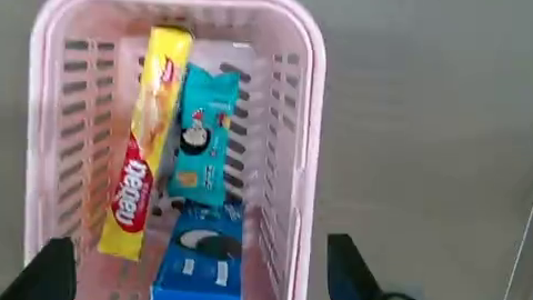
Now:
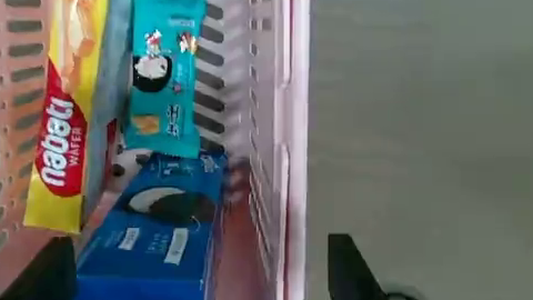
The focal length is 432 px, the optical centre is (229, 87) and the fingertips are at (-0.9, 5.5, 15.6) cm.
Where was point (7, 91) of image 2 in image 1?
[90, 150]
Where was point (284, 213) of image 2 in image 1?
[295, 256]
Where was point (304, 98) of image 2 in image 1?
[315, 178]
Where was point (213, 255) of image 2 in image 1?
[242, 280]
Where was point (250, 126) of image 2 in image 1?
[264, 184]
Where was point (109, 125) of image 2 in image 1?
[161, 179]
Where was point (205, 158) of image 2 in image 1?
[228, 206]
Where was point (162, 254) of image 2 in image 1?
[214, 278]
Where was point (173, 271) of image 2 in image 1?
[221, 289]
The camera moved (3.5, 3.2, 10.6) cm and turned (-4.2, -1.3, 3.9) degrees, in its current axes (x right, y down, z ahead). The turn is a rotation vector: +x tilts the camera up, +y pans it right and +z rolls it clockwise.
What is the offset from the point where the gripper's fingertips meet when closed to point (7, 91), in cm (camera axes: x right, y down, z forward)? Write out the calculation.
In image 1: (90, 150)
Lens distortion: small
With the camera's turn undone = (90, 150) rotated by (4.2, 1.3, -3.9) degrees = (105, 126)
Parallax in x = 105 - 7 = 98 px
Pixels from centre = 105 - 229 = -124 px
Depth = (focal length * move right - pixels from centre * move ahead) / parallax = (432 * 3.5 - (-124) * 10.6) / 98 = (1512 - (-1314.4)) / 98 = 2826.4 / 98 = 28.8 cm
Right of the camera = (x - centre x) * depth / focal length = (7 - 229) * 28.8 / 432 = -14.8 cm
Down from the camera = (y - centre y) * depth / focal length = (91 - 87) * 28.8 / 432 = 0.3 cm
Offset = (right, down, depth) - fingertips = (-14.8, 0.3, 28.8) - (-0.9, 5.5, 15.6) = (-13.9, -5.2, 13.2) cm
Would the fingertips close on that exact spot? no
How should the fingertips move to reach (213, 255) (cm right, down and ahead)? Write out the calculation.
In image 1: (242, 280)
Lens distortion: small
With the camera's turn undone = (242, 280) rotated by (4.2, 1.3, -3.9) degrees = (263, 242)
Parallax in x = 263 - 213 = 50 px
Pixels from centre = 263 - 229 = 34 px
Depth = (focal length * move right - pixels from centre * move ahead) / parallax = (432 * 3.5 - 34 * 10.6) / 50 = (1512 - 360.4) / 50 = 1151.6 / 50 = 23.0 cm
Right of the camera = (x - centre x) * depth / focal length = (213 - 229) * 23.0 / 432 = -0.9 cm
Down from the camera = (y - centre y) * depth / focal length = (255 - 87) * 23.0 / 432 = 8.9 cm
Offset = (right, down, depth) - fingertips = (-0.9, 8.9, 23.0) - (-0.9, 5.5, 15.6) = (0.0, 3.4, 7.4) cm
Would the fingertips close on that exact spot? no
